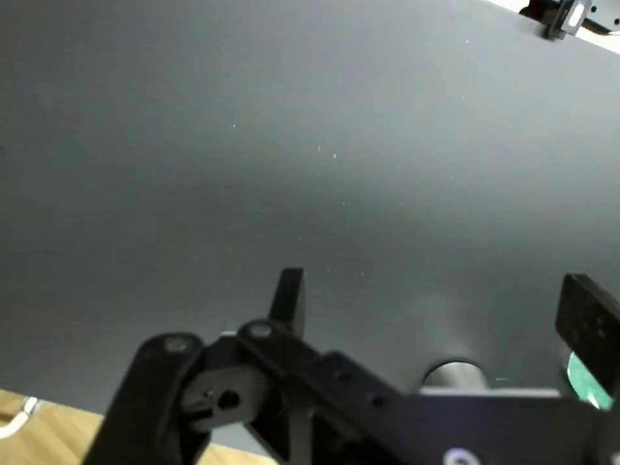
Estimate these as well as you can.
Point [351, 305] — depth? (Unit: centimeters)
62.9
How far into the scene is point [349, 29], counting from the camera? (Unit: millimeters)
504
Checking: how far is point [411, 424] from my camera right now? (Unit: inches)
2.9
